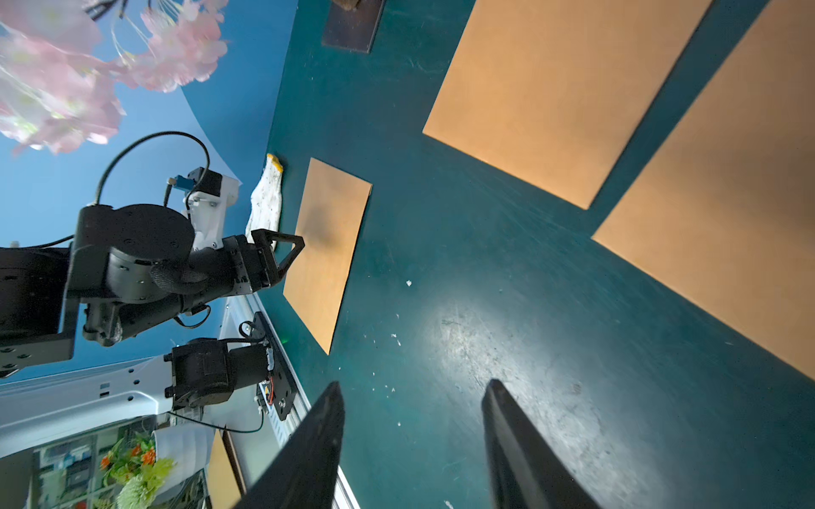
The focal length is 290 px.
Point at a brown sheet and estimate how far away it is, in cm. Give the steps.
Position in the image: (335, 195)
Edges: (303, 322), (341, 171)
Span in the image = sqrt((341 - 303)^2 + (322 - 171)^2) = 156 px
True span ≈ 23.5 cm
Depth = focal length * true span / span in the image = 290 * 23.5 / 156 = 43.7 cm
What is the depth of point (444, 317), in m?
0.276
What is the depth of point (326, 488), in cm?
8.1
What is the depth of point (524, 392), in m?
0.221
